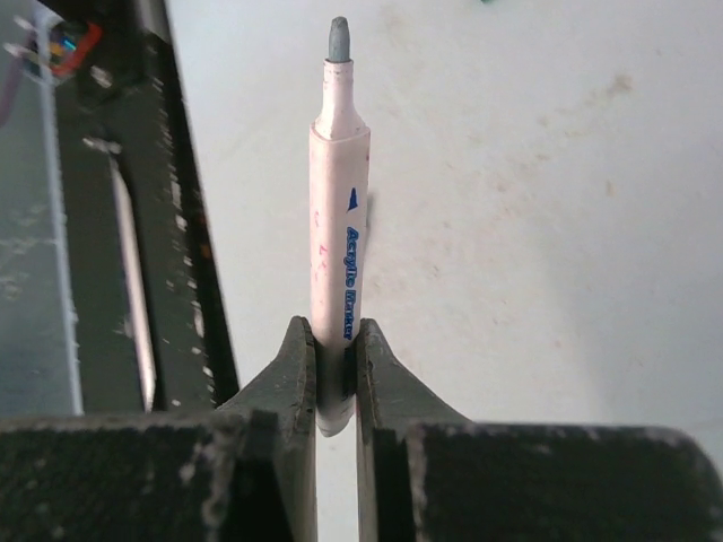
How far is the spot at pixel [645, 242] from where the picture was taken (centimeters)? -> Around 24.6 cm.
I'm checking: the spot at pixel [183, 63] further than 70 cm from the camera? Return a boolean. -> False
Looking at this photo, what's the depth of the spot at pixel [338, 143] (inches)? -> Around 3.5 in.
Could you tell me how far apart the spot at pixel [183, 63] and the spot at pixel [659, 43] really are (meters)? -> Around 0.326 m.
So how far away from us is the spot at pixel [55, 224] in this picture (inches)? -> Around 15.8 in.
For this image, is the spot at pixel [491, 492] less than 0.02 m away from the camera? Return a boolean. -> False
